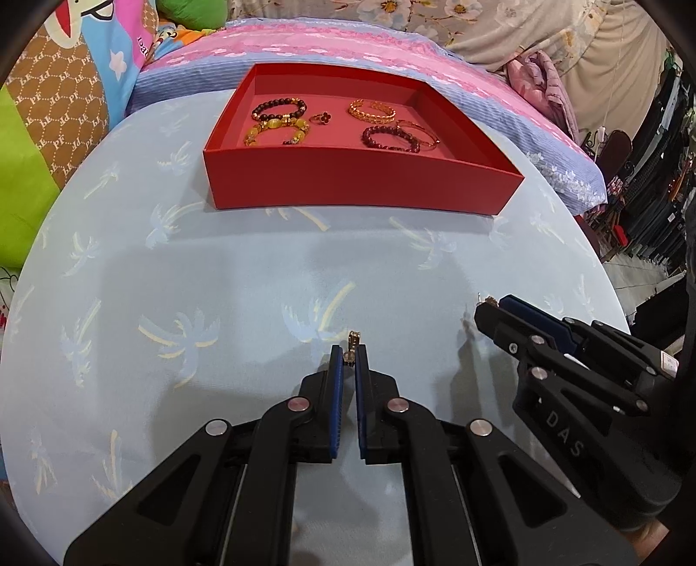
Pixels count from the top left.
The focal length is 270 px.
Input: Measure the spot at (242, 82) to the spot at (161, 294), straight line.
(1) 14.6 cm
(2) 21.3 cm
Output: 2
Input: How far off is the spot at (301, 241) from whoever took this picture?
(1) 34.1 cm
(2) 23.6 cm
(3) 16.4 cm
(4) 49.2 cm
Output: 3
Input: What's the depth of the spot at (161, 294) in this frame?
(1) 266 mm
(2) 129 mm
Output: 2
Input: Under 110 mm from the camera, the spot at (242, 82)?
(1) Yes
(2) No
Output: 2
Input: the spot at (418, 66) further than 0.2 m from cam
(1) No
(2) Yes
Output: 2
